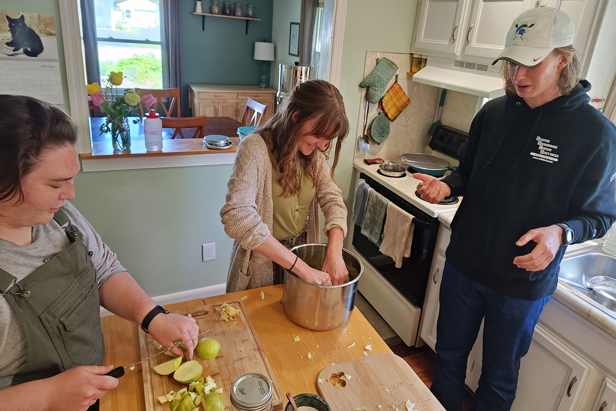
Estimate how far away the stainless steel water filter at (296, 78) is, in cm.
230.9
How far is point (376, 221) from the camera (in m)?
2.398
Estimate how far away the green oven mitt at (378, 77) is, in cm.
241.2
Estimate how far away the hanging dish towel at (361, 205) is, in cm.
254.7
